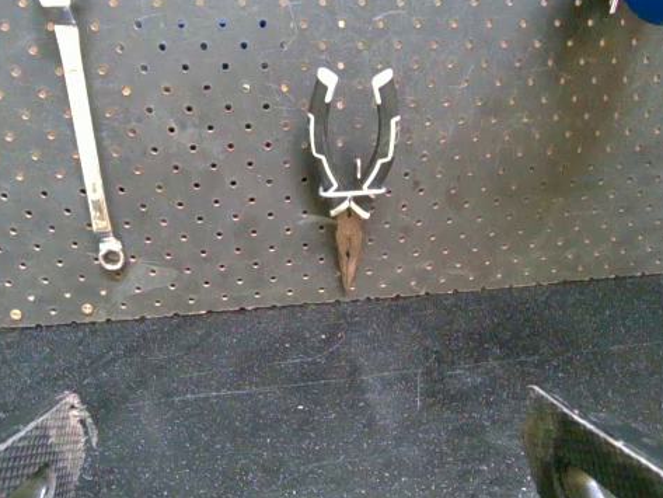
Let me know the depth of the surface at 254,103. Use a full sentence.
The photo places the surface at 254,103 at a depth of 31.0 cm.
What's the distance from my viewpoint to the surface at 328,393? Use a full sentence.
From the lens, the surface at 328,393 is about 30.3 cm away.
What's the depth to the surface at 335,38? Use a full sentence.
From the viewpoint of this photo, the surface at 335,38 is 30.6 cm away.
What's the distance from my viewpoint to the surface at 90,407? Use a full sentence.
Seen from the camera, the surface at 90,407 lies at a depth of 27.7 cm.
Between the surface at 520,383 and the surface at 658,166, which is at greater depth? Use a full sentence.
Of the pair the surface at 520,383 and the surface at 658,166, the one farther out is the surface at 658,166.
From where this photo was taken, how far away is the surface at 398,429? Use a full sentence.
Seen from the camera, the surface at 398,429 lies at a depth of 28.3 cm.
Straight-line distance, the surface at 658,166 to the surface at 254,103? Use a full sentence.
The 3D distance between the surface at 658,166 and the surface at 254,103 comes to 33.9 cm.
